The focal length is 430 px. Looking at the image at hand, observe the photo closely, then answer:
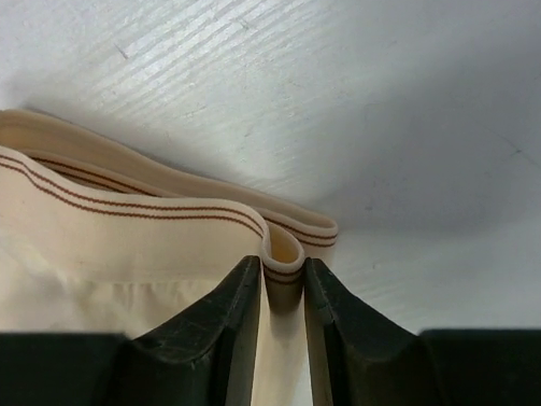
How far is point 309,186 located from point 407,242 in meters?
0.045

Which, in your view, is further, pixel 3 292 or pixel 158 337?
pixel 3 292

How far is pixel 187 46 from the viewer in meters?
0.146

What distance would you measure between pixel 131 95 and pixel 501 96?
0.128 meters

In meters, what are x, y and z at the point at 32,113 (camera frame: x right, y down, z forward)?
(-0.089, -0.034, 0.162)

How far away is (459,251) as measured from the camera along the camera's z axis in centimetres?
16.2

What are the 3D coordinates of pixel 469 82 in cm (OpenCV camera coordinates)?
(6.5, -3.9, 13.6)

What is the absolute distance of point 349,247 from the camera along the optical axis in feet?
0.556

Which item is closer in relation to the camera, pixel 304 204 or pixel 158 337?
pixel 158 337

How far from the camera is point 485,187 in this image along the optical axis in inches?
5.91

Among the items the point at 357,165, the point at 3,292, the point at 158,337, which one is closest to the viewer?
the point at 158,337

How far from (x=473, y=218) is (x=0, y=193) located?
0.598 ft

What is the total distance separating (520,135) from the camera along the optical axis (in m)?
0.141

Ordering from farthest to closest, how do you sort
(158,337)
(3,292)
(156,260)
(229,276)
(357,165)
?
(3,292) → (156,260) → (357,165) → (229,276) → (158,337)

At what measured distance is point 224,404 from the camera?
0.229 ft

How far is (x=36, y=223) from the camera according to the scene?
172mm

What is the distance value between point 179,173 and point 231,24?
0.058m

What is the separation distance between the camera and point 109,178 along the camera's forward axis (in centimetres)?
16.7

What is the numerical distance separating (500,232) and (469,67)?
0.063 metres

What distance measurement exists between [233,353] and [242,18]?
0.350 feet

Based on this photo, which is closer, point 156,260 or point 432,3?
point 432,3

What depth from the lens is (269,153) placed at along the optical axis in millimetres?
158

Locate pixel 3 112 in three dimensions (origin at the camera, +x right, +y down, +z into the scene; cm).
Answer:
(-9.9, -3.3, 16.0)
